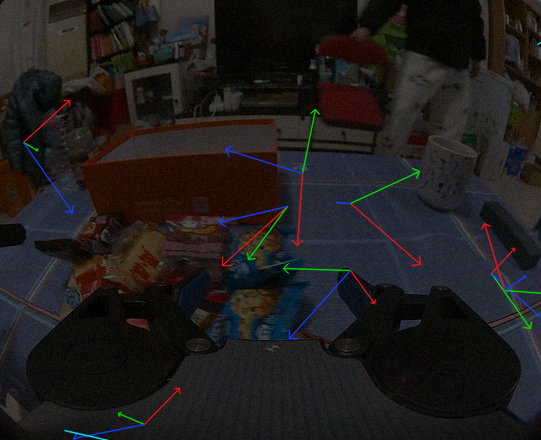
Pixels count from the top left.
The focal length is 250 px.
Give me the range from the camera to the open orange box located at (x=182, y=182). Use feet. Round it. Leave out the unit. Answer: 1
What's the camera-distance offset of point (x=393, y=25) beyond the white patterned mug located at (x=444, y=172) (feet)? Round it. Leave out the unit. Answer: 3
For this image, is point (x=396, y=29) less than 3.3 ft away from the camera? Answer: No
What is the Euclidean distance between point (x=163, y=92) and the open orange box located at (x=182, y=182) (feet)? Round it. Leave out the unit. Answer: 5
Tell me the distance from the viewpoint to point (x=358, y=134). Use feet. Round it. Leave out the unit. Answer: 5
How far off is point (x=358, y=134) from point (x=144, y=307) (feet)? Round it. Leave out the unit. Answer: 5
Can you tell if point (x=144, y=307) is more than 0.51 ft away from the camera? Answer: No
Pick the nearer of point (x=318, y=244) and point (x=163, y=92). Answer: point (x=318, y=244)
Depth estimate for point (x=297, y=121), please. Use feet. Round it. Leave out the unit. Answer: 5
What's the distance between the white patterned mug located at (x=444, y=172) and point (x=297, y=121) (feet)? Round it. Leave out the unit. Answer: 4
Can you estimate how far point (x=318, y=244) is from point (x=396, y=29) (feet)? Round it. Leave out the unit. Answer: 6
